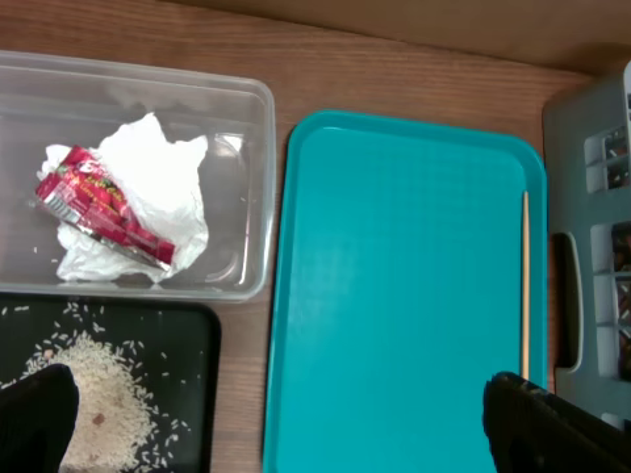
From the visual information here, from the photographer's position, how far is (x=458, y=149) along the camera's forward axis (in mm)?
510

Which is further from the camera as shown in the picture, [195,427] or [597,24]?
[597,24]

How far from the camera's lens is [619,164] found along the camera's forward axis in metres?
0.448

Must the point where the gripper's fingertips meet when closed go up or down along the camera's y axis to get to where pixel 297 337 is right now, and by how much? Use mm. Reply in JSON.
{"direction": "down", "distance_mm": 70}

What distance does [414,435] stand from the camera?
1.489 feet

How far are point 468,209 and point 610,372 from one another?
0.214 metres

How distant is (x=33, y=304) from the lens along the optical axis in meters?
0.385

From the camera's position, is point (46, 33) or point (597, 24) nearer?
point (46, 33)

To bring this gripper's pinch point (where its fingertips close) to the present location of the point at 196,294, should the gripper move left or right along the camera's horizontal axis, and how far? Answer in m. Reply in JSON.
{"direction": "left", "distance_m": 0.102}

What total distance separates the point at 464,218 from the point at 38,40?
501 mm

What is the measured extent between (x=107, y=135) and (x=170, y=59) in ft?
0.359

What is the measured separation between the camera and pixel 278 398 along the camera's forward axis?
16.77 inches

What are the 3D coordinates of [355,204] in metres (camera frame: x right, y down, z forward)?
(0.043, -0.035, 0.473)

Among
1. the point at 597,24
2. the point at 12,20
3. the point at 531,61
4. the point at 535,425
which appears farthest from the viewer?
the point at 531,61

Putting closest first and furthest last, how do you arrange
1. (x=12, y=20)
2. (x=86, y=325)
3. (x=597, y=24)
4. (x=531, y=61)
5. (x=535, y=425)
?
(x=535, y=425), (x=86, y=325), (x=12, y=20), (x=597, y=24), (x=531, y=61)

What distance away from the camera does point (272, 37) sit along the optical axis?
0.481m

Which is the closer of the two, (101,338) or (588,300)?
(101,338)

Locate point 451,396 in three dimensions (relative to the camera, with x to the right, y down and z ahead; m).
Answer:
(0.145, 0.172, 0.469)

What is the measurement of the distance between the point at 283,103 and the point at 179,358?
0.292 metres

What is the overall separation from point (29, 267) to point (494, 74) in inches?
22.24

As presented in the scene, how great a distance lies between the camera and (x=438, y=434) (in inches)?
18.10

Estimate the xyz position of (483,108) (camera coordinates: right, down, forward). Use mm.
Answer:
(201, -154, 530)

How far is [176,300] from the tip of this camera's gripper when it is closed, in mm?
344

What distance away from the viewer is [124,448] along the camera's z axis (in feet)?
1.269

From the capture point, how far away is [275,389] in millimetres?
424

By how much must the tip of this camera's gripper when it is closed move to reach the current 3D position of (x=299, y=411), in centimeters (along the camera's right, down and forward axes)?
(-0.9, 14.3, 33.6)

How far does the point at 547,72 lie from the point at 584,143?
126 mm
